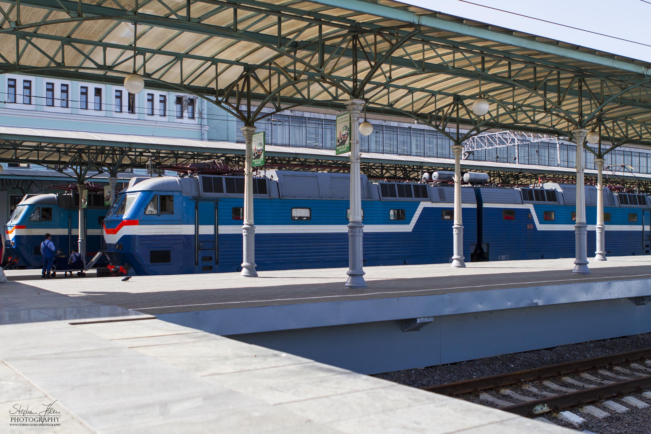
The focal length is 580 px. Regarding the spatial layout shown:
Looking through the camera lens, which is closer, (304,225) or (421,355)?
(421,355)

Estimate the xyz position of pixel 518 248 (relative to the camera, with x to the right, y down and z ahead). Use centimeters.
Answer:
(863, 139, 2567)

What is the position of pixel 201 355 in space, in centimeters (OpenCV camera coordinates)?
(-127, 142, 590)

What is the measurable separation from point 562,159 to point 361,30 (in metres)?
61.7

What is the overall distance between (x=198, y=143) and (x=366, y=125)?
468 inches

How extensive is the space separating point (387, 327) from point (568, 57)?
8368 mm

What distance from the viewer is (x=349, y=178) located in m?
22.2

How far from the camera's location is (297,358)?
5848 mm

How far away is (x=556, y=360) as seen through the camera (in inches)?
520

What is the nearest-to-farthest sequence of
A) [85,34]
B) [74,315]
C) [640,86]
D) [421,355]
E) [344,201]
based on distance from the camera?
[74,315] < [421,355] < [85,34] < [640,86] < [344,201]

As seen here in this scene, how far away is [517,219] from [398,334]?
1620cm

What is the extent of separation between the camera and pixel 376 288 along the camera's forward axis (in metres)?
12.6

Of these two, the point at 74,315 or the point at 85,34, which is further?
the point at 85,34

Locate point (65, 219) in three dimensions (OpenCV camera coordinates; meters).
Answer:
(-11.66, 0.09, 25.78)

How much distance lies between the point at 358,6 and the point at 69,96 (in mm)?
38769

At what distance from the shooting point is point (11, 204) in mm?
40344

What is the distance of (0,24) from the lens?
43.0 ft

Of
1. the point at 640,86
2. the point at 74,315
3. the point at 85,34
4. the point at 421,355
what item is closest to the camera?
the point at 74,315

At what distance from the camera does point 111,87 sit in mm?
44625

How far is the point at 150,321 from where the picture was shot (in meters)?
8.12

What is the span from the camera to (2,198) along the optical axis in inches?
1565

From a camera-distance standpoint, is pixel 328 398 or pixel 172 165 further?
pixel 172 165

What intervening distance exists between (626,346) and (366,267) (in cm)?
839
